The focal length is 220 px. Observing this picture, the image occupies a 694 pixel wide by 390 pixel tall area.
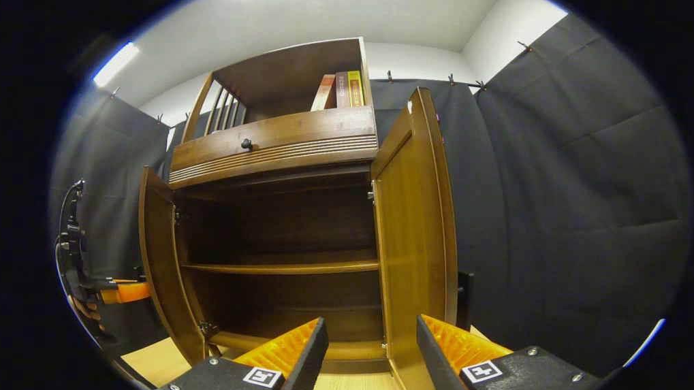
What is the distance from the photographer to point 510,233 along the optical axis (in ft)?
2.755

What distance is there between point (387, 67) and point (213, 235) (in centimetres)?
147.5

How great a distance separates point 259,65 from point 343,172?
0.729 m

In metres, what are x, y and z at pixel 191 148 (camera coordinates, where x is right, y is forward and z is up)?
(-0.451, 0.503, 0.166)

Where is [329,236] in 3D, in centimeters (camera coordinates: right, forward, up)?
(-7.2, 85.1, -18.6)

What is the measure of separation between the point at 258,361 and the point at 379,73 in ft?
5.089

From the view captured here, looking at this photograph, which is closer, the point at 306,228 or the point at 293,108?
the point at 306,228

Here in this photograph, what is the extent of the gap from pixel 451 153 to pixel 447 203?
987 millimetres

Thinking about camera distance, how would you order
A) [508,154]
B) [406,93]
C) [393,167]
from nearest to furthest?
1. [393,167]
2. [508,154]
3. [406,93]

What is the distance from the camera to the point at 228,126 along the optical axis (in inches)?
35.74

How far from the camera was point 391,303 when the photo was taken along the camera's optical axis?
0.368 meters

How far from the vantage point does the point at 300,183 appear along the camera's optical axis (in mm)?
613

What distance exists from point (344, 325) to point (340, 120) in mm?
740

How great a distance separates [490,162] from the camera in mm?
953

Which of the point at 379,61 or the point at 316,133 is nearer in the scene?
the point at 316,133

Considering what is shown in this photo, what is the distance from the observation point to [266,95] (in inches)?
37.82

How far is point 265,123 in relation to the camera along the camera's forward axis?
1.656 ft

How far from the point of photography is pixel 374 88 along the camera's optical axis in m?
1.149

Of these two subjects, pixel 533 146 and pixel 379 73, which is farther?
pixel 379 73

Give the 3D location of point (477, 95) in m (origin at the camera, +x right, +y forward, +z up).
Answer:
(0.836, 1.114, 0.782)

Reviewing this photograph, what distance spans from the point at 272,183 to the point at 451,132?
95.9 cm

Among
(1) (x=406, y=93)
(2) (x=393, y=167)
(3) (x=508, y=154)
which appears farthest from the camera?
(1) (x=406, y=93)

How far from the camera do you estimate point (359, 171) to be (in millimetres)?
485
